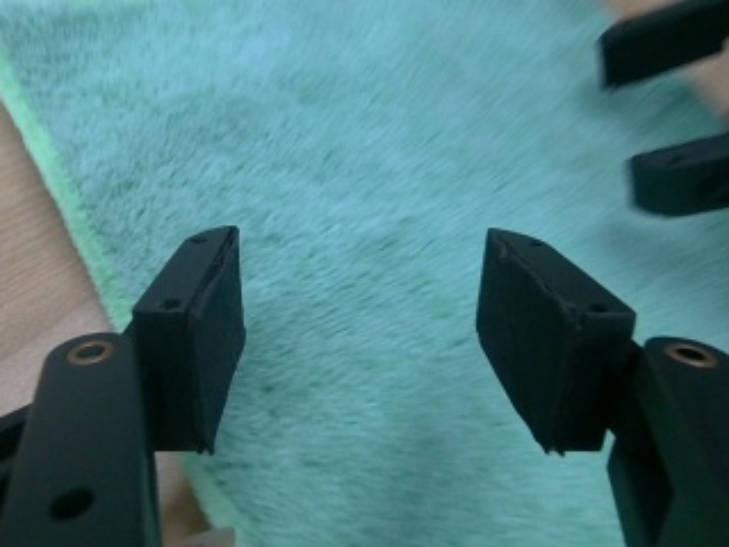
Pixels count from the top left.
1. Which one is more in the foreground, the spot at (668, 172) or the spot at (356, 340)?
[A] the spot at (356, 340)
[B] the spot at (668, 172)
[A]
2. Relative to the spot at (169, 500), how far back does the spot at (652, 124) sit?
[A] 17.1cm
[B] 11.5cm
[B]
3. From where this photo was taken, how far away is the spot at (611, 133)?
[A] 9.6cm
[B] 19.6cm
[B]
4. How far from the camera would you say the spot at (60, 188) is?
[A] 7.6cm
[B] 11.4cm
[B]
